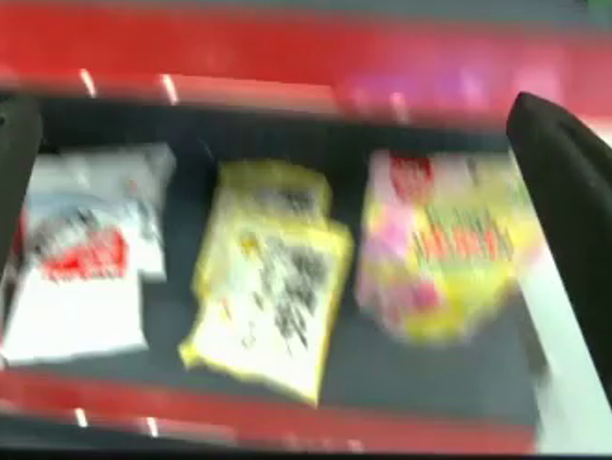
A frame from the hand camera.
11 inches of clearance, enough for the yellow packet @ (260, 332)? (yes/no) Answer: yes
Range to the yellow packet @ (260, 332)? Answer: 22.9 inches
